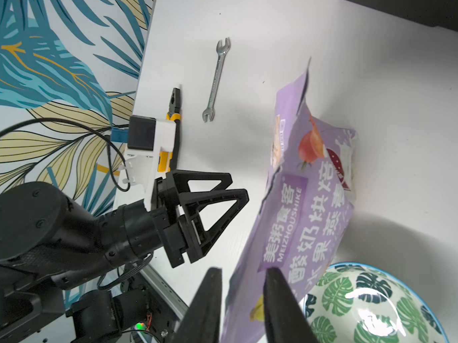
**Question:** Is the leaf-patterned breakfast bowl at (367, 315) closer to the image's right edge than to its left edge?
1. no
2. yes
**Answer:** 2

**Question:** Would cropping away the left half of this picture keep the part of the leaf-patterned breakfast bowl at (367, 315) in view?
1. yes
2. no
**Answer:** 1

